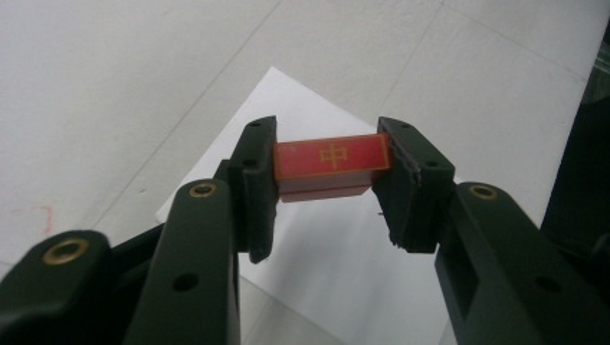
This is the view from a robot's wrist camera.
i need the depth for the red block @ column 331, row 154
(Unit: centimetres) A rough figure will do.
10 cm
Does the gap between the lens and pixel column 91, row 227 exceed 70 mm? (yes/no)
yes
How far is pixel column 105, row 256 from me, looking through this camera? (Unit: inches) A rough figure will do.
2 in
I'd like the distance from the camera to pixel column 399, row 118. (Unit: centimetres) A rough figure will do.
18 cm
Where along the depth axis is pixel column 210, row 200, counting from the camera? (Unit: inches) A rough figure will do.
3 in
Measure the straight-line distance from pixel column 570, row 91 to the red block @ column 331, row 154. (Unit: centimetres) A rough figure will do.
20 cm
